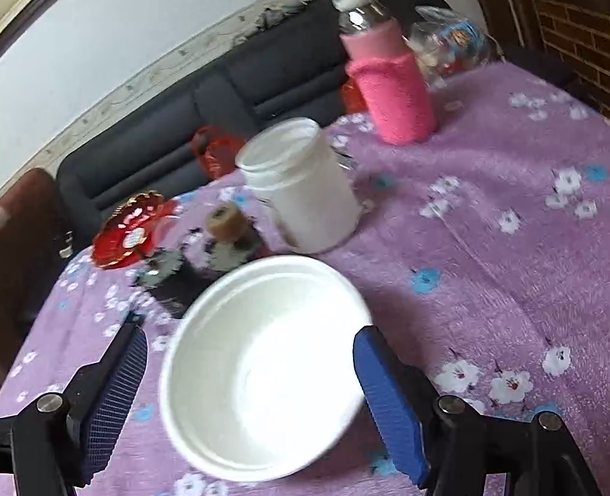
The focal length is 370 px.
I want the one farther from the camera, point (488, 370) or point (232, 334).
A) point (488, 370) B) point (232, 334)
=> B
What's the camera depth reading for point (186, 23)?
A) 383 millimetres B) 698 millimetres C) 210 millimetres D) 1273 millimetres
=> D
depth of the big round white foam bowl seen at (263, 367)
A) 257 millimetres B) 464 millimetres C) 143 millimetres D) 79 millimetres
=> A
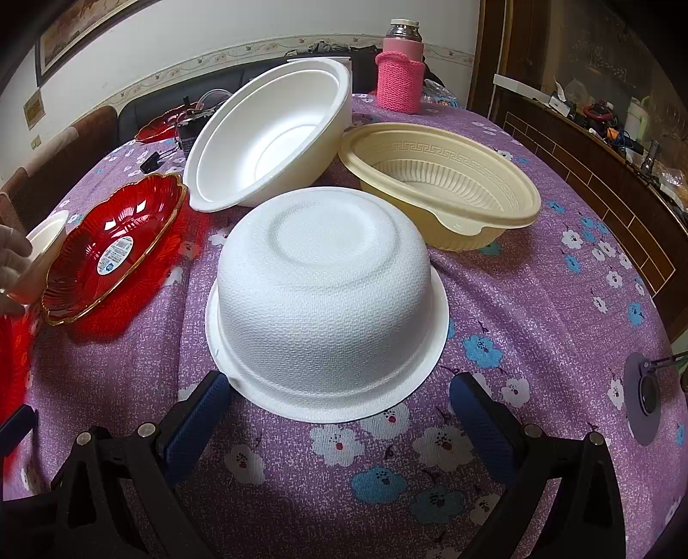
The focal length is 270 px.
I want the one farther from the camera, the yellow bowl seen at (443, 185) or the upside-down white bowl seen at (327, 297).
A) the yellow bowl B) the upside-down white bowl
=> A
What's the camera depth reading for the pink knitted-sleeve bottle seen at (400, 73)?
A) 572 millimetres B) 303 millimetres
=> B
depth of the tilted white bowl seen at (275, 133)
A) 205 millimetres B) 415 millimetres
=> A
